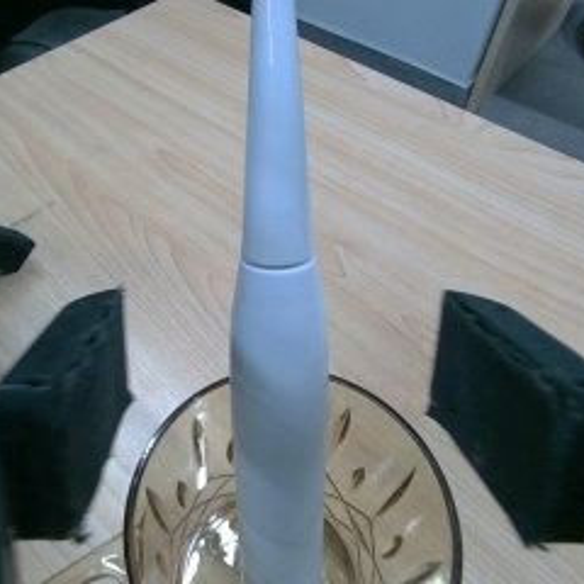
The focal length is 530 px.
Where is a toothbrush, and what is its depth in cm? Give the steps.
Pixel: (281, 341)
Endpoints: (237, 292), (319, 292)
Apparent size = 319 - 237 = 82 px
True size ≈ 1.4 cm
Depth = focal length · true size / apparent size = 530 · 1.4 / 82 = 9.0 cm
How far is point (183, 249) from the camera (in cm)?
30.7
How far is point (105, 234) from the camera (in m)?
0.31
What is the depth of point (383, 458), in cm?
14.8
